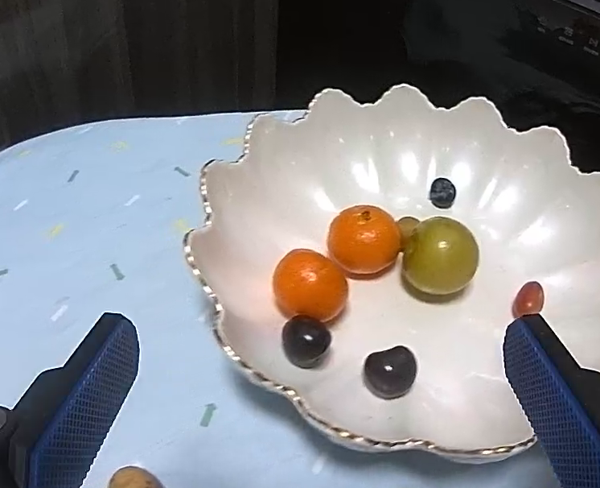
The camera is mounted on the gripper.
So how far away from us is the point at (x=343, y=35) in this picture in centimeters? Just the number. 58
Which is at a greater distance from the camera, the point at (x=99, y=97) or the point at (x=1, y=204)? point at (x=99, y=97)
If I'm looking through this camera, how far away is the point at (x=223, y=275) in centimeters? Just the number. 27
